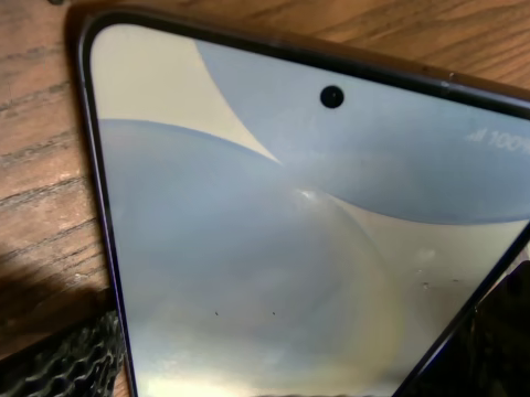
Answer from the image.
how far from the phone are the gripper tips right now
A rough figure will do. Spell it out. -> forty-nine millimetres
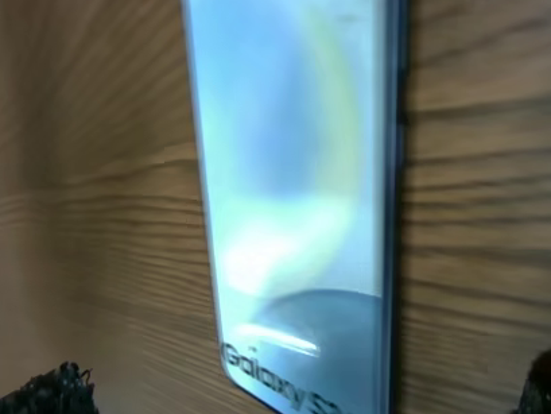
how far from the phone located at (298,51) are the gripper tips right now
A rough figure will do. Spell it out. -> eighty-one millimetres
